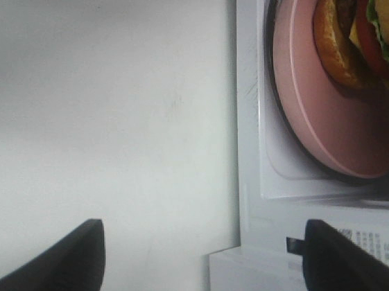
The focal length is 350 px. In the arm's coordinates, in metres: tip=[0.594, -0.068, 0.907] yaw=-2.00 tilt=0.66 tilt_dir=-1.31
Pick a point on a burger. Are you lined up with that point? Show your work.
Burger: pixel (372, 35)
Where the gripper would land if it went straight down: (91, 201)
Gap right in the image: about 0.183 m
Gap up in the image: about 0.128 m
Image right, in the arm's axes = (cos(yaw), sin(yaw)) = (cos(-2.00), sin(-2.00)) = (-0.416, -0.909)
Image up, in the arm's axes = (-sin(yaw), cos(yaw)) = (0.909, -0.416)
Move = gap right * image right + gap up * image up = 0.183 * (-0.416, -0.909) + 0.128 * (0.909, -0.416) = (0.040, -0.220) m
Goal = tip + move = (0.594, -0.068) + (0.040, -0.220) = (0.634, -0.288) m
Length of the move = sqrt(0.040^2 + (-0.220)^2) = 0.224 m
Lined up (within 0.02 m)? 0.224 >= 0.02, so no
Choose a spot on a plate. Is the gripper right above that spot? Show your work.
Plate: pixel (331, 118)
Where the gripper would land if it went straight down: (91, 201)
Gap right in the image: about 0.202 m
Gap up in the image: about 0.072 m
Image right, in the arm's axes = (cos(yaw), sin(yaw)) = (cos(-2.00), sin(-2.00)) = (-0.416, -0.909)
Image up, in the arm's axes = (-sin(yaw), cos(yaw)) = (0.909, -0.416)
Move = gap right * image right + gap up * image up = 0.202 * (-0.416, -0.909) + 0.072 * (0.909, -0.416) = (-0.019, -0.214) m
Goal = tip + move = (0.594, -0.068) + (-0.019, -0.214) = (0.575, -0.282) m
Length of the move = sqrt((-0.019)^2 + (-0.214)^2) = 0.215 m
Lined up (within 0.02 m)? 0.215 >= 0.02, so no
